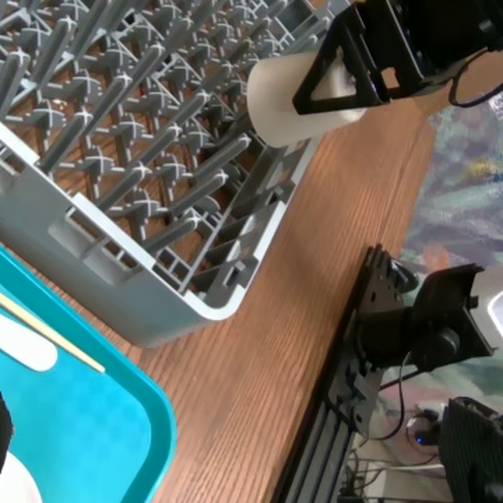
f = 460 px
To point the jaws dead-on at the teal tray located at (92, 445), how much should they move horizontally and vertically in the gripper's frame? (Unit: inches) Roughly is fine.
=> Left 4 in and down 8 in
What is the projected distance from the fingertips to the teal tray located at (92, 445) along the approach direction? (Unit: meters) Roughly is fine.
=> Approx. 0.17 m
